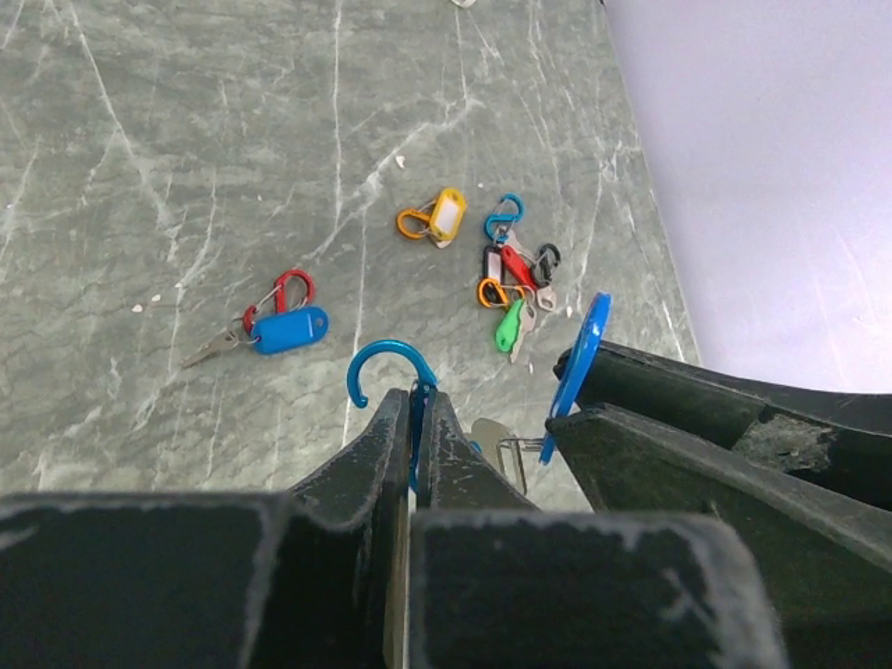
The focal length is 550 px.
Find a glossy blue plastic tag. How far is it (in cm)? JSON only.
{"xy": [280, 333], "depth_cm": 31.1}
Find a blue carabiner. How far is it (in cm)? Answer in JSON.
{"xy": [499, 219], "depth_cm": 44.2}
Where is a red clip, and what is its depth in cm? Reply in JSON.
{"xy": [512, 261], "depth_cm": 43.8}
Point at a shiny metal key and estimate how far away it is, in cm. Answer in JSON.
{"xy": [527, 312], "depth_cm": 44.6}
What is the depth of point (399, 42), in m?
0.42
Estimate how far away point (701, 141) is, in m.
0.62
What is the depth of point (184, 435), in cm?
27.9
